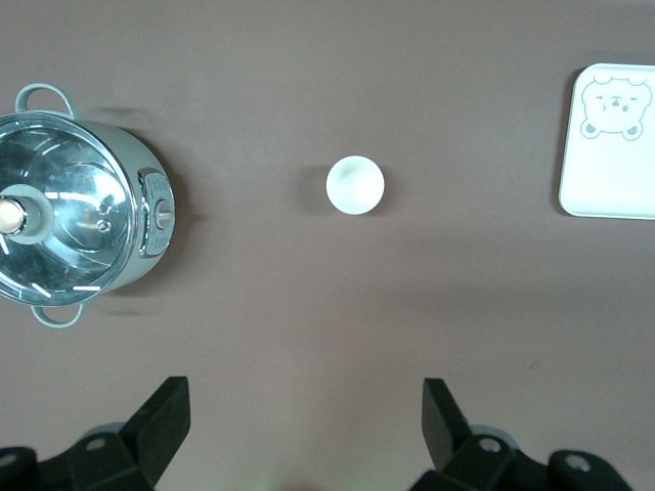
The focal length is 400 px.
nearest pick (the surface at x=14, y=291, the surface at x=622, y=399): the surface at x=14, y=291
less depth (the surface at x=470, y=400 vs the surface at x=218, y=31): the surface at x=218, y=31
closest to lens, the surface at x=53, y=161 or the surface at x=345, y=392: the surface at x=53, y=161
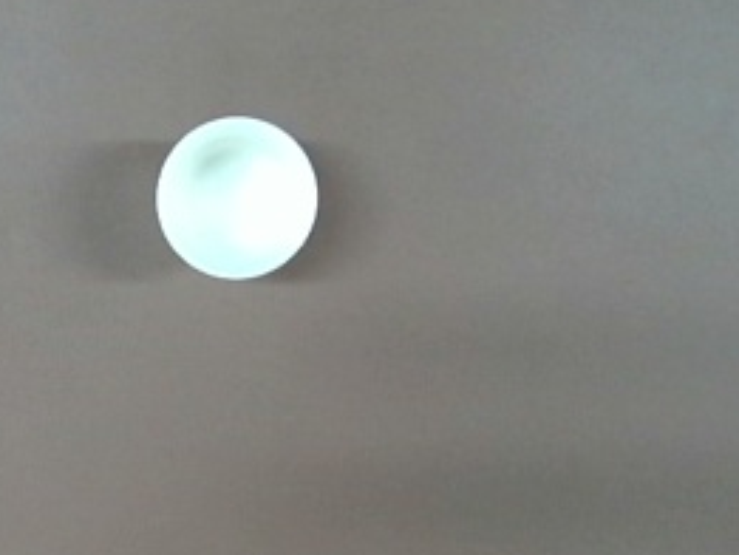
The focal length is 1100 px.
nearest pick (the surface at x=536, y=471, the surface at x=287, y=168): the surface at x=287, y=168
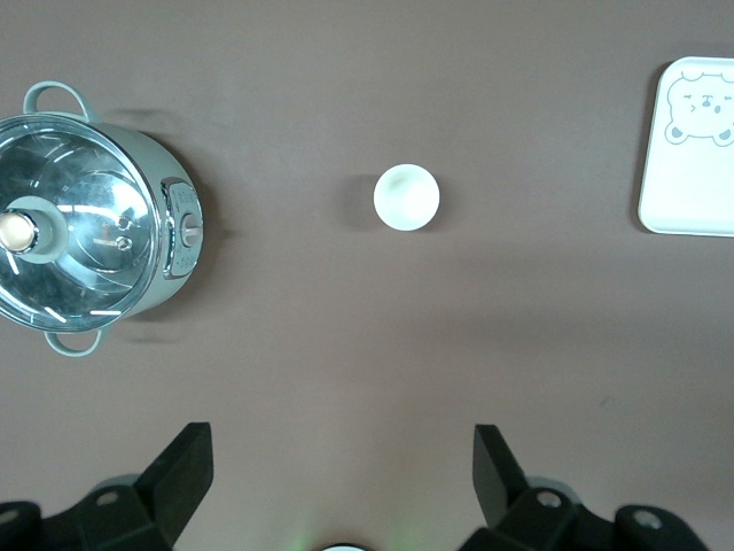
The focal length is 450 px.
nearest pick (the surface at x=606, y=466, the surface at x=536, y=115): the surface at x=536, y=115
